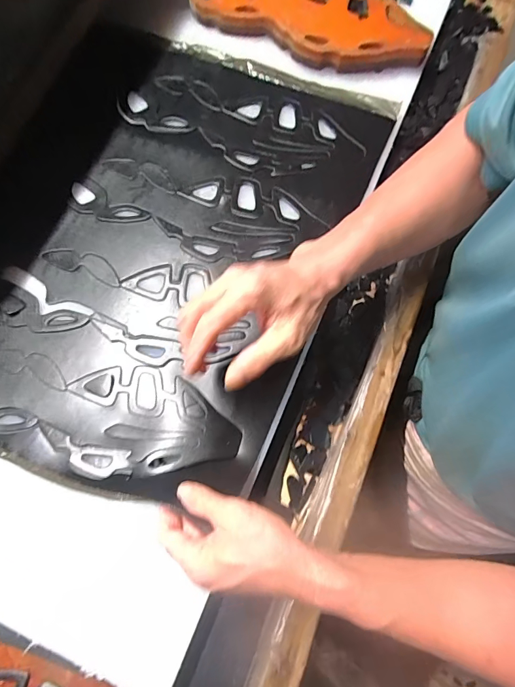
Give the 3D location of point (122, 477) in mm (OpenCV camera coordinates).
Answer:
(-131, 134, 334)

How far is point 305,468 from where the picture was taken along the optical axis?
386mm

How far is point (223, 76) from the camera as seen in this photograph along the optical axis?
56.7cm

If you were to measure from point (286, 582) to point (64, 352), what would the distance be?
320 millimetres

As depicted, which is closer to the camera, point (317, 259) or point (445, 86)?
point (317, 259)

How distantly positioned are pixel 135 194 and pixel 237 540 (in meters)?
0.416

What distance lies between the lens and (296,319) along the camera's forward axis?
0.310 meters

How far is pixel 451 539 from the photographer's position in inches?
18.85

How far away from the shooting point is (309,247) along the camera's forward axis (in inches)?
14.13

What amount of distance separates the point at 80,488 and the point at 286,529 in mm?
198

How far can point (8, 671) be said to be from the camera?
28.5 cm

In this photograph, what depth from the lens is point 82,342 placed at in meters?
0.401

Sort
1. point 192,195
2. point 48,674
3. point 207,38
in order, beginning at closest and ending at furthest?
point 48,674 → point 192,195 → point 207,38

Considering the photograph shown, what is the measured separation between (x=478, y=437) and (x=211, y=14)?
24.83 inches

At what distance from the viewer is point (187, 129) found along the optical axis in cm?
52.5

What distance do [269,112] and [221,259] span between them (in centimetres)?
21.8

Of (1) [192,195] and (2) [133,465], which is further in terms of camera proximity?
(1) [192,195]

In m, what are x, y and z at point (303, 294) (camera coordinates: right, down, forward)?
(0.034, -0.032, 0.313)

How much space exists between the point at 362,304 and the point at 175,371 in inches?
9.36

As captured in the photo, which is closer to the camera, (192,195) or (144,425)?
(144,425)

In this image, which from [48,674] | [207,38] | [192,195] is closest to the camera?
[48,674]

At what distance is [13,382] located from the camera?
1.248 feet

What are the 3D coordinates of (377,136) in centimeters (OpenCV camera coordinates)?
(14.3, -23.8, 52.7)
